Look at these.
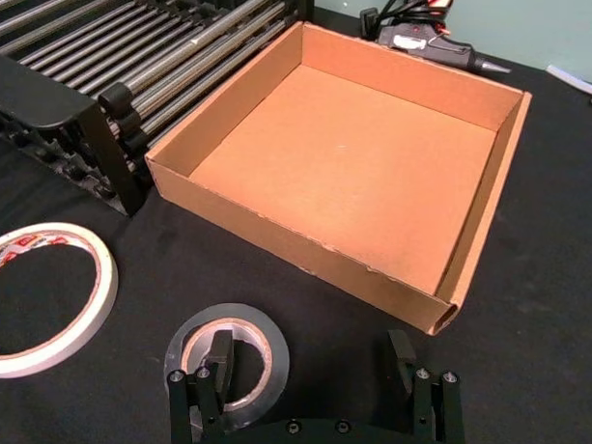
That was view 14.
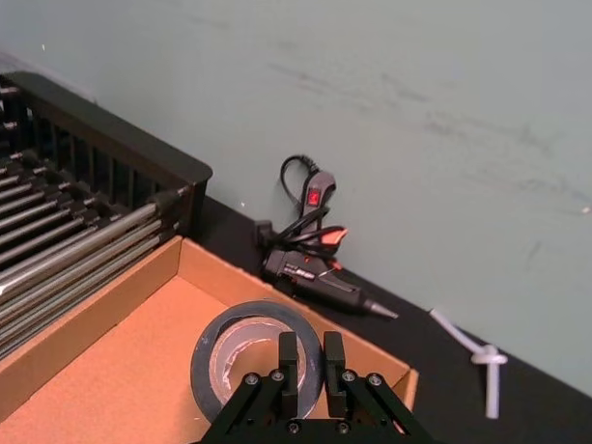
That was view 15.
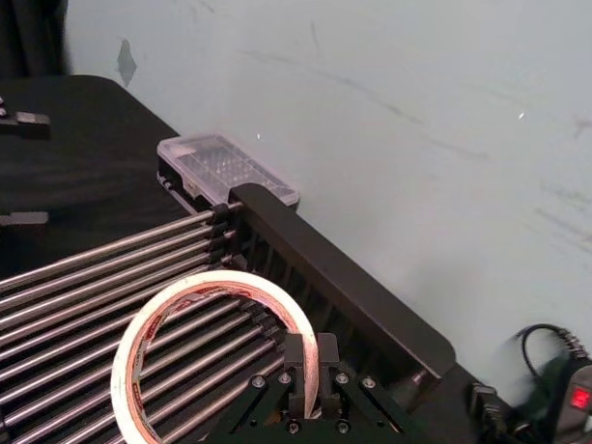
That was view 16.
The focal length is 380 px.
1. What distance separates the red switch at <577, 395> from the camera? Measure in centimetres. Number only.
23.8
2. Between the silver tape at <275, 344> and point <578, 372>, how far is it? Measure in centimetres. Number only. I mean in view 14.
16.3
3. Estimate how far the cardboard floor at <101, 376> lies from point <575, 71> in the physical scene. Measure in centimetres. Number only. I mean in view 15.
35.2
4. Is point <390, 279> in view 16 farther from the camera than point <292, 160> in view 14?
Yes
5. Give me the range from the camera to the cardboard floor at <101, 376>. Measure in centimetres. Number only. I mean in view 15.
23.1
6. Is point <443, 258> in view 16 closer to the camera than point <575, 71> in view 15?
No
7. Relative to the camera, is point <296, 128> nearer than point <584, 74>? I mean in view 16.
No
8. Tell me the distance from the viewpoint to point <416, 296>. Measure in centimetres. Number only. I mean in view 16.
34.7
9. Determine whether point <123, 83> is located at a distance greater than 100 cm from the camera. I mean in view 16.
No
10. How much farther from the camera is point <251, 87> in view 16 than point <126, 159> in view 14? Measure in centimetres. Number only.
19.0
